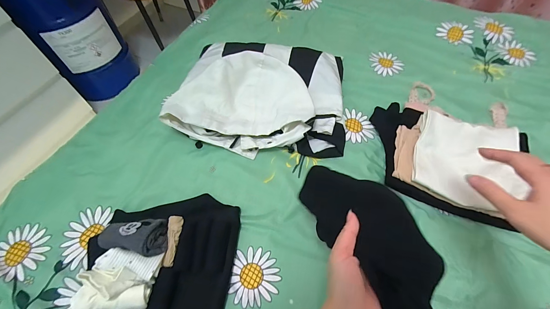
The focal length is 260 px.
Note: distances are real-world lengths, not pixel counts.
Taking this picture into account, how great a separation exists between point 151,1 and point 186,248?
1837 mm

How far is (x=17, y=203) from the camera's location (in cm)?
49.0

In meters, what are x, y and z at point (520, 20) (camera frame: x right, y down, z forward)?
(0.739, -0.403, 0.775)

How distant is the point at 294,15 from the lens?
811 millimetres

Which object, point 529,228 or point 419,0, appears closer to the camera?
point 529,228

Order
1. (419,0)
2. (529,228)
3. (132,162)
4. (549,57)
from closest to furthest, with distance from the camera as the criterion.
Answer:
(529,228) < (132,162) < (549,57) < (419,0)

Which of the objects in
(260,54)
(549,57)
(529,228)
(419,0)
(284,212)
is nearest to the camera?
(529,228)

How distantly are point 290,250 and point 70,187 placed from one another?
433 mm

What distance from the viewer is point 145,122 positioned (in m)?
0.588

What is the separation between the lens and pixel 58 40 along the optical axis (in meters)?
1.108

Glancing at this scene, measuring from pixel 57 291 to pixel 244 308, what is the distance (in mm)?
297

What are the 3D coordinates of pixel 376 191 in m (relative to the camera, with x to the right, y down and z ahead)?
(0.147, 0.054, 0.372)

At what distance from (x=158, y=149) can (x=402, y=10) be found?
0.812 m

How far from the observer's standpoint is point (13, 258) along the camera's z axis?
0.429 metres

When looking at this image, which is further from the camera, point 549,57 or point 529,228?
point 549,57

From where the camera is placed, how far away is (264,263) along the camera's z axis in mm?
431

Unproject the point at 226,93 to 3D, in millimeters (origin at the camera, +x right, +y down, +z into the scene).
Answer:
(-109, -135, 573)

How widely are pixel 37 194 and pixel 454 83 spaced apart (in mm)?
946

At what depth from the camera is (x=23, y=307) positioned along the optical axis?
390 millimetres

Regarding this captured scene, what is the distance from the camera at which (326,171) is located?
0.375 m

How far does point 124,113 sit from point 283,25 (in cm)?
50.9

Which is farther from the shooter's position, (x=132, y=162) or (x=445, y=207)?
(x=132, y=162)

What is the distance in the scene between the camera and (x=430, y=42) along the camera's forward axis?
0.718m
